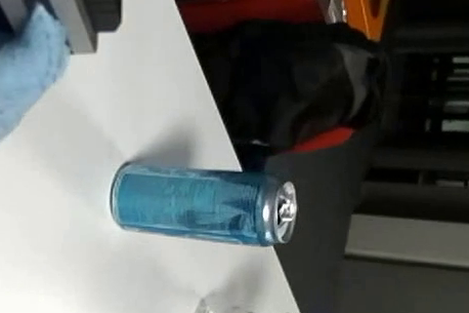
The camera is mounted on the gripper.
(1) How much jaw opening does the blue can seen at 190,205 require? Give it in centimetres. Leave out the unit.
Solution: 6.1
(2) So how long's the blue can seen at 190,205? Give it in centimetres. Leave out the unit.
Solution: 17.2
